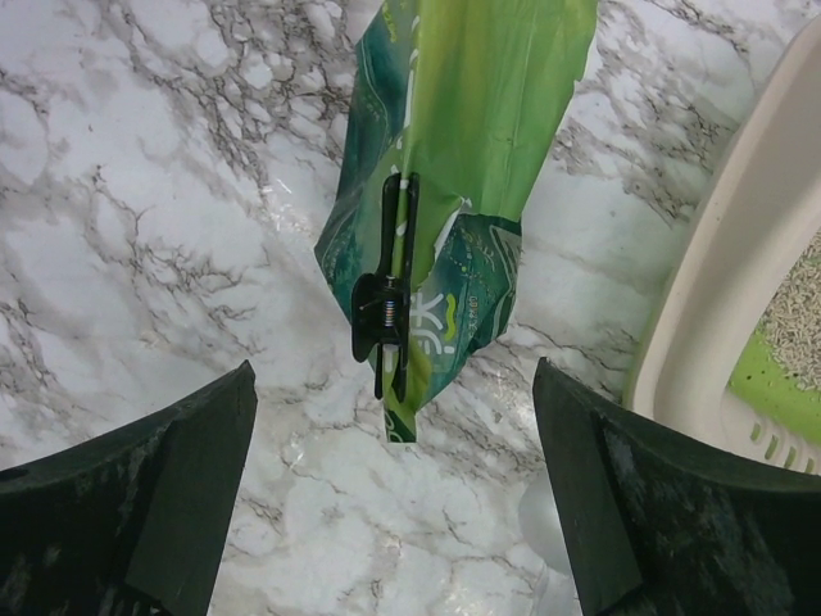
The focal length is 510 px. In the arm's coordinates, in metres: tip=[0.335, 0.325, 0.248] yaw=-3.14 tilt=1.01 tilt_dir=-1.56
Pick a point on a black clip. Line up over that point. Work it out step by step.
Black clip: at (380, 300)
Where the gripper would land: (399, 378)
Error right in the image ≈ -0.006 m
Error up in the image ≈ 0.029 m
Image right, in the arm's axes = (cos(yaw), sin(yaw)) = (cos(-3.14), sin(-3.14)) = (-1.000, -0.002)
Image up, in the arm's axes = (-sin(yaw), cos(yaw)) = (0.002, -1.000)
Move = error right · image right + error up · image up = -0.006 · (-1.000, -0.002) + 0.029 · (0.002, -1.000) = (0.006, -0.029) m
Target = tip + move = (0.335, 0.325) + (0.006, -0.029) = (0.341, 0.296) m
Length of the move = √(0.006² + (-0.029)²) = 0.030 m
Lined up to begin with (within 0.02 m)? 0.030 ≥ 0.02, so no
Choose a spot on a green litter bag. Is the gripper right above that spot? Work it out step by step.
Green litter bag: at (463, 90)
Where the gripper would land: (399, 378)
Error right in the image ≈ 0.028 m
Error up in the image ≈ 0.122 m
Image right, in the arm's axes = (cos(yaw), sin(yaw)) = (cos(-3.14), sin(-3.14)) = (-1.000, -0.002)
Image up, in the arm's axes = (-sin(yaw), cos(yaw)) = (0.002, -1.000)
Move = error right · image right + error up · image up = 0.028 · (-1.000, -0.002) + 0.122 · (0.002, -1.000) = (-0.028, -0.122) m
Target = tip + move = (0.335, 0.325) + (-0.028, -0.122) = (0.307, 0.203) m
Length of the move = √((-0.028)² + (-0.122)²) = 0.125 m
Lined up (within 0.02 m)? 0.125 ≥ 0.02, so no
